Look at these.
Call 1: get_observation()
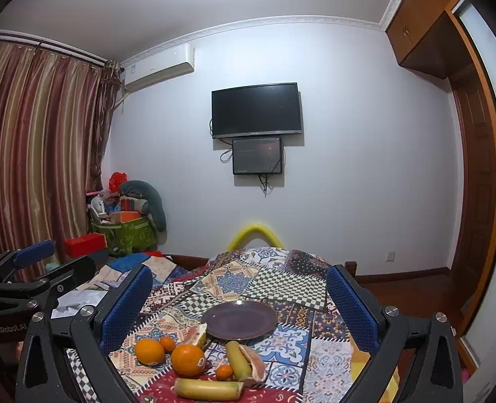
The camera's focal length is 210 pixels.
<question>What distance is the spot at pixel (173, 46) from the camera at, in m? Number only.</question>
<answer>1.66</answer>
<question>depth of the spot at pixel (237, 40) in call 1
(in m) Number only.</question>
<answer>1.54</answer>
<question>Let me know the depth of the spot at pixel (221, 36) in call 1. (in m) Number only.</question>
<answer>1.56</answer>
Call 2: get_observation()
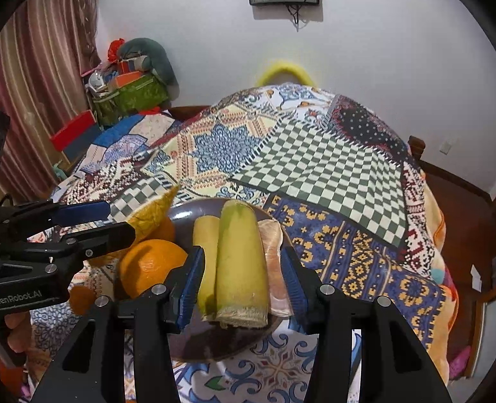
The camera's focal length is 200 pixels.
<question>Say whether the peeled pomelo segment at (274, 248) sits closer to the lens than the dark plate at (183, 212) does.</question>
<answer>yes</answer>
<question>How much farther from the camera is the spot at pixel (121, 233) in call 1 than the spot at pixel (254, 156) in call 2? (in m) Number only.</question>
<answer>1.17</answer>
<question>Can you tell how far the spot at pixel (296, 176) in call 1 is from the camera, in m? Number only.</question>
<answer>1.60</answer>
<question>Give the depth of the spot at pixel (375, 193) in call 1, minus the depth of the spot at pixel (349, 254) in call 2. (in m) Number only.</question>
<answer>1.28</answer>
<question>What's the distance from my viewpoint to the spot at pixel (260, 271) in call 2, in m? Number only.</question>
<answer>0.13</answer>
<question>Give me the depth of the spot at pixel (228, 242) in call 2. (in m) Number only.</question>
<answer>0.15</answer>
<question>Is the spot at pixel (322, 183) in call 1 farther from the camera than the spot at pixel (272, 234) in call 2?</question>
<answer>yes</answer>
